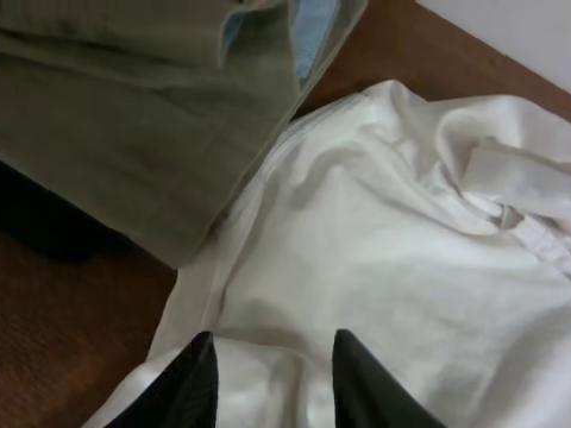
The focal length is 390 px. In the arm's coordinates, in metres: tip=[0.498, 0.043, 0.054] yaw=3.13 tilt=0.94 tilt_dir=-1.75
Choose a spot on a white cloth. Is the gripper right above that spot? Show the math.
White cloth: pixel (434, 230)
Going straight down, the gripper lands at: (240, 370)
Offset right in the picture ≈ 0.098 m
Offset up in the picture ≈ 0.070 m
Picture right, in the arm's axes = (cos(yaw), sin(yaw)) = (cos(3.13), sin(3.13)) = (-1.000, 0.012)
Picture up, in the arm's axes = (-sin(yaw), cos(yaw)) = (-0.012, -1.000)
Move = offset right × picture right + offset up × picture up = 0.098 × (-1.000, 0.012) + 0.070 × (-0.012, -1.000) = (-0.099, -0.069) m
Target = tip + move = (0.498, 0.043) + (-0.099, -0.069) = (0.399, -0.026) m
Length of the move = √((-0.099)² + (-0.069)²) = 0.121 m
Lined up (within 0.02 m)? 0.121 ≥ 0.02, so no
